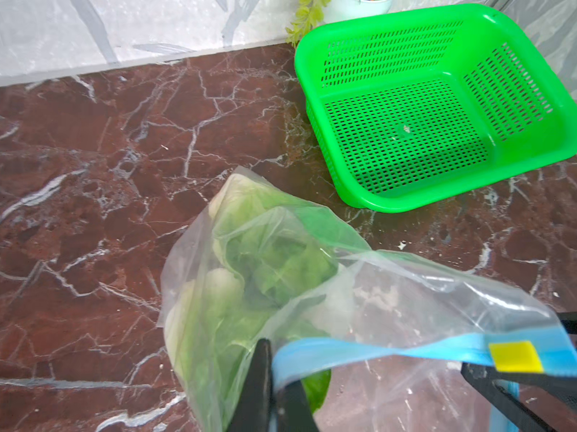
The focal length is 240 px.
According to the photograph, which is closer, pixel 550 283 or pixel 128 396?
pixel 128 396

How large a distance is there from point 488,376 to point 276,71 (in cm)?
45.9

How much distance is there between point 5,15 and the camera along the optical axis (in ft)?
1.018

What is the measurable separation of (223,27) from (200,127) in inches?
7.60

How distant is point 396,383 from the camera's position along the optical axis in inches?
12.48

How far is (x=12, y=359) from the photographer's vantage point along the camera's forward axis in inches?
10.22

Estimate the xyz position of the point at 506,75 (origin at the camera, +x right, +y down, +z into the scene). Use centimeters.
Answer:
(35.5, -21.7, 41.8)

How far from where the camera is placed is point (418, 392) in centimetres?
31.8

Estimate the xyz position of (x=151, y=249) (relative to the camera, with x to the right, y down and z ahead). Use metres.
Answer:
(-0.186, 0.042, 0.316)

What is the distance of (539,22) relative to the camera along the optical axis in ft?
1.727

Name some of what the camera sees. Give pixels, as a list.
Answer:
- blue zip strip [381, 349]

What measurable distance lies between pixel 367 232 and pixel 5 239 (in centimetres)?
48.9

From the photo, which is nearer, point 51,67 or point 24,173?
point 24,173

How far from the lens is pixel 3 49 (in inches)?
13.46

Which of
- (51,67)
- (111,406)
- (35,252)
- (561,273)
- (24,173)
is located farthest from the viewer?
(561,273)

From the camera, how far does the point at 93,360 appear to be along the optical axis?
0.272 metres

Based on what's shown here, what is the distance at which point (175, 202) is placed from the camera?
1.113 ft

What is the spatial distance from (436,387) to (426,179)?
0.908ft
